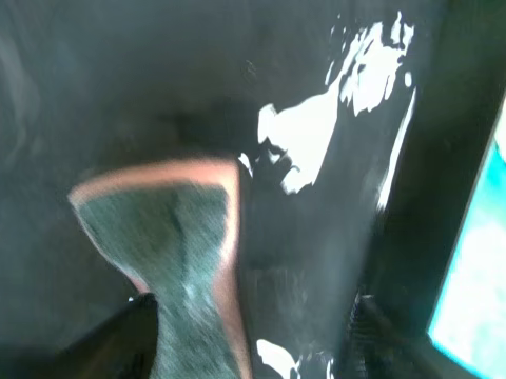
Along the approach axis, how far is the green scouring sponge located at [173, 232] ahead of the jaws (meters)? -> Looks like 0.022 meters.
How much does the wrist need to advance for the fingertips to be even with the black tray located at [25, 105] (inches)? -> 2.1 inches more.
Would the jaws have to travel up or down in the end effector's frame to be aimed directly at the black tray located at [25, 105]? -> It's up in the gripper's frame.
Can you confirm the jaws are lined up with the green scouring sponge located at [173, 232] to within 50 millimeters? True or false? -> true
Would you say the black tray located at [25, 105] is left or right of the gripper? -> Left, as far as I can tell.
